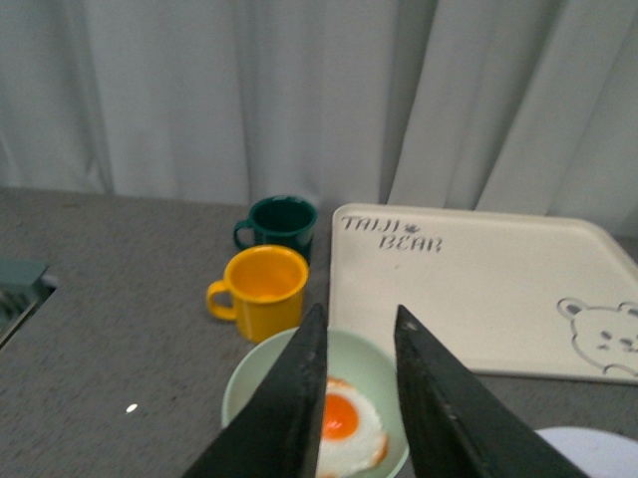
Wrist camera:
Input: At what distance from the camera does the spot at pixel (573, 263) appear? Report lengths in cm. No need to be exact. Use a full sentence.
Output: The camera's distance to the spot at pixel (573, 263) comes out to 52 centimeters.
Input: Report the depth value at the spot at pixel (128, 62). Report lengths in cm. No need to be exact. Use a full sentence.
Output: In this image, the depth of the spot at pixel (128, 62) is roughly 48 centimeters.
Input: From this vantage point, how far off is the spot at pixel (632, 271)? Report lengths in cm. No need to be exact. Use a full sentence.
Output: By my estimate, the spot at pixel (632, 271) is 50 centimeters from the camera.
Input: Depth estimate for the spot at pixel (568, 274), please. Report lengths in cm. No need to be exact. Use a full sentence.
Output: Seen from the camera, the spot at pixel (568, 274) lies at a depth of 50 centimeters.
